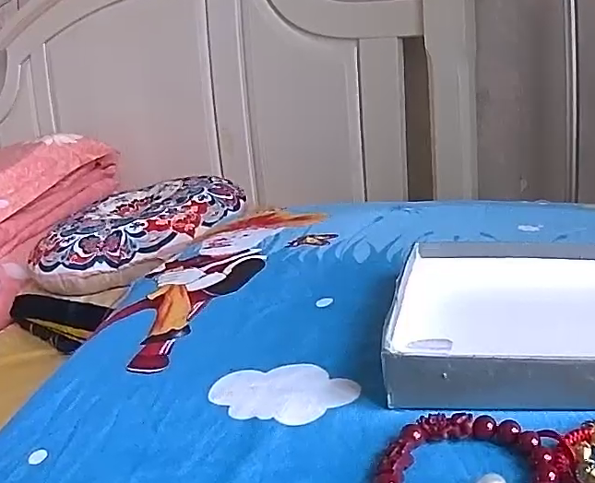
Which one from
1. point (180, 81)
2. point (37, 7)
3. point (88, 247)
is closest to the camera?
point (88, 247)

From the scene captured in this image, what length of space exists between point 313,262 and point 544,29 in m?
0.659

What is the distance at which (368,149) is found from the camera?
3.405ft

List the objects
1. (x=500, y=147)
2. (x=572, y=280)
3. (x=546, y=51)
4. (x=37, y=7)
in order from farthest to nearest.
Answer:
(x=37, y=7) > (x=500, y=147) > (x=546, y=51) > (x=572, y=280)

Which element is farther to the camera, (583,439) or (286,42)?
(286,42)

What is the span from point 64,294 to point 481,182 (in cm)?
72.9

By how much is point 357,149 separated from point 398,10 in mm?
271

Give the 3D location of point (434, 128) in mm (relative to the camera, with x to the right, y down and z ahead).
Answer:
(224, -199, 945)

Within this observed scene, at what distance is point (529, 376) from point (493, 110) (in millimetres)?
794

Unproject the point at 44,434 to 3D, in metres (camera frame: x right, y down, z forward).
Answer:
(-0.162, 0.107, 0.316)

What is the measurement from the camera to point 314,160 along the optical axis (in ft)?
3.609

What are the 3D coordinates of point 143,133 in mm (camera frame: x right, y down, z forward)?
(-363, -264, 1292)

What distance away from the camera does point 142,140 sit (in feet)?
4.256

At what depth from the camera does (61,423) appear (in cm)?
32.6

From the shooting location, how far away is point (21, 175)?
1113 millimetres

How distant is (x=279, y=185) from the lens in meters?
1.155

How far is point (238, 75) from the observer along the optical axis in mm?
1127

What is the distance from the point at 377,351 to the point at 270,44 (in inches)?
34.08

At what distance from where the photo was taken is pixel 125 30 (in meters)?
1.234

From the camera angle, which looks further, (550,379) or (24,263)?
(24,263)

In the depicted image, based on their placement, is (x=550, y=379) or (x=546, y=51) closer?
(x=550, y=379)

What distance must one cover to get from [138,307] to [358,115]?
0.667 m

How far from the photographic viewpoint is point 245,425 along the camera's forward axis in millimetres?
291
